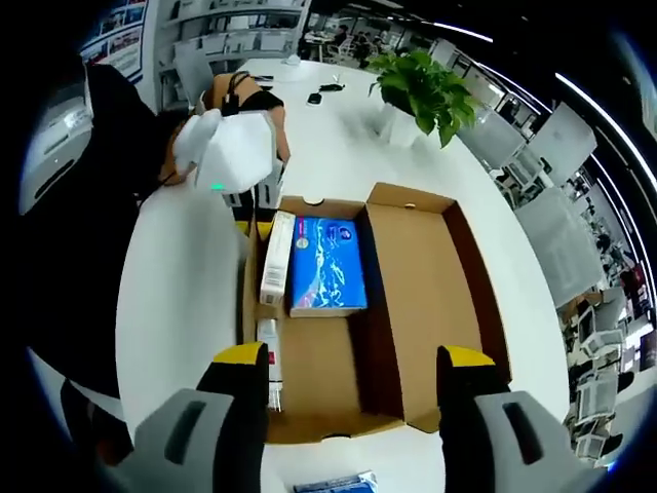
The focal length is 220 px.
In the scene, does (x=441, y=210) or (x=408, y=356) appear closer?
(x=408, y=356)

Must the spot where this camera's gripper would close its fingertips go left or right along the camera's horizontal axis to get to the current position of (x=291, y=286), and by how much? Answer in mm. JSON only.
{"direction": "left", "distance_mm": 77}

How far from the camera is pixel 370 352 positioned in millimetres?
265

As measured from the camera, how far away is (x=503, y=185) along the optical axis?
236.7cm

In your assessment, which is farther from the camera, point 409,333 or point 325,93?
point 325,93

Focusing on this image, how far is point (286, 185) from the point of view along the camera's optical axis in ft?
1.350

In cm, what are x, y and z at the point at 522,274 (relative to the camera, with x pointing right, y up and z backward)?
(55.7, -7.6, -50.6)

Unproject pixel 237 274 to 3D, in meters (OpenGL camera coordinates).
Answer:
(-0.160, -0.037, -0.296)

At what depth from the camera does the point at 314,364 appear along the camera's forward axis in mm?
263

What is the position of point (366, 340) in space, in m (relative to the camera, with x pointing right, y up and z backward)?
(0.031, -0.123, -0.276)

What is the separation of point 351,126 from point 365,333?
61.1 centimetres

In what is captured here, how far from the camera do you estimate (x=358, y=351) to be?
288 mm

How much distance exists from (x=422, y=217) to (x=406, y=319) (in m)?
0.175

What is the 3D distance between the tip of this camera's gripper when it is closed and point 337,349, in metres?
0.177

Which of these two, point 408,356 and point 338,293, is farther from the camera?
point 338,293

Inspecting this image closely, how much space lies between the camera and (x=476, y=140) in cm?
131.8

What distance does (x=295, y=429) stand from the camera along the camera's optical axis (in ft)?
0.556

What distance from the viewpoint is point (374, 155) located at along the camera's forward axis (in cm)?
55.5

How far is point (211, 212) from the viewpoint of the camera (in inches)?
13.16

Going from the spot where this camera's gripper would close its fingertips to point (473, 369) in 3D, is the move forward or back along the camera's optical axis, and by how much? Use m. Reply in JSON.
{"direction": "back", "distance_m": 0.057}

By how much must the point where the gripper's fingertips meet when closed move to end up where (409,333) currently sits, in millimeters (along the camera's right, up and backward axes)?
(63, -40, -100)

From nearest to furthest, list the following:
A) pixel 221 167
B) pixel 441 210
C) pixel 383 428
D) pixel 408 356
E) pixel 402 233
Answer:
1. pixel 221 167
2. pixel 383 428
3. pixel 408 356
4. pixel 402 233
5. pixel 441 210

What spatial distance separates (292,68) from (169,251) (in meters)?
1.262

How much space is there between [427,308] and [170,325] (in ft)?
1.172

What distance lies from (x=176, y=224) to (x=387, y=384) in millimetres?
416

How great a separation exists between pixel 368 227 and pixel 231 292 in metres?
0.218

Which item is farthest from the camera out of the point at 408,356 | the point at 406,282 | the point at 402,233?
the point at 402,233
